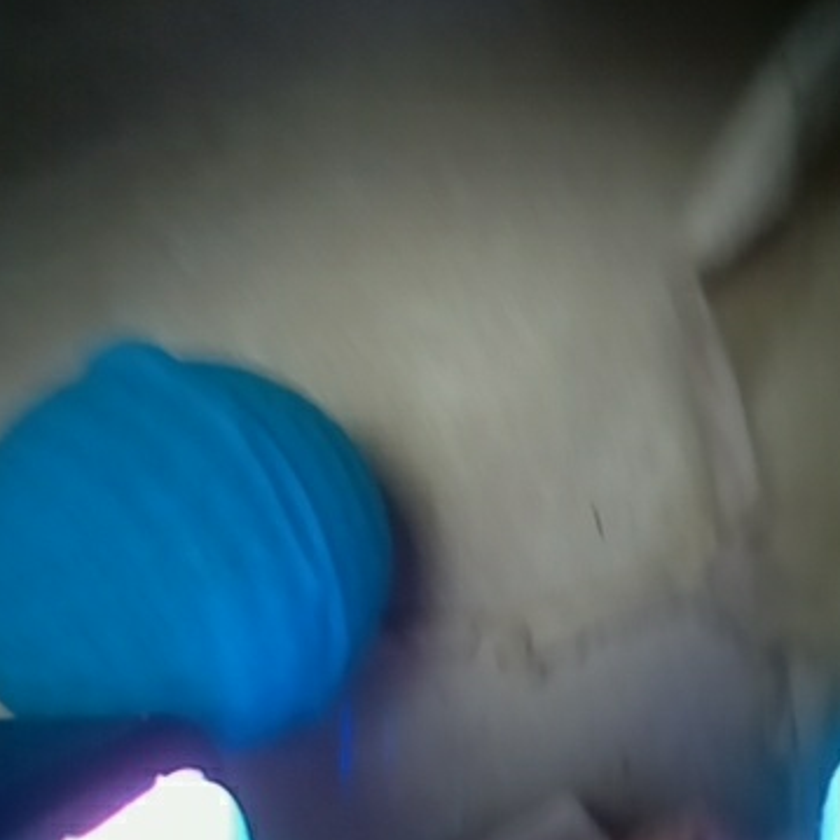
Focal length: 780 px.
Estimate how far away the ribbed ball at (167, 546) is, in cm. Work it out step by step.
Real span ≈ 3.2 cm
Edges: (144, 715), (193, 361)
Span in pixels = √((193 − 144)² + (715 − 361)²) = 357 px
Depth = focal length × real span ÷ span in pixels = 780 × 3.2 ÷ 357 = 7.0 cm
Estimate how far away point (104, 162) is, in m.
0.095
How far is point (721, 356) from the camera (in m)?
0.089
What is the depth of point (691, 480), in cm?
9.3
